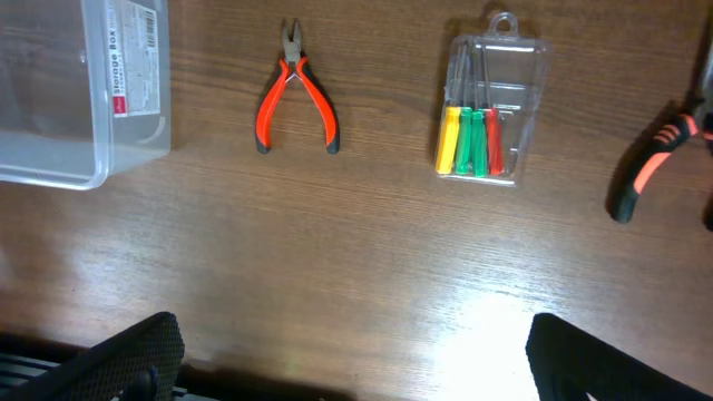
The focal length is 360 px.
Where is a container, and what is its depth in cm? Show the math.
Location: (496, 77)
Edges: (444, 90), (537, 104)
Size in the image = sqrt((537 - 444)^2 + (104 - 90)^2) = 94 px
Real size ≈ 7.7 cm
Distance = focal length * real size / size in the image = 360 * 7.7 / 94 = 29.5 cm
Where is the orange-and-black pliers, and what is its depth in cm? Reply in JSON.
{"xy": [293, 66], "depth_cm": 30.5}
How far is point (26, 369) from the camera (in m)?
0.439
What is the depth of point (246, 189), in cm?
34.8
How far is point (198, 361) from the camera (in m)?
0.414
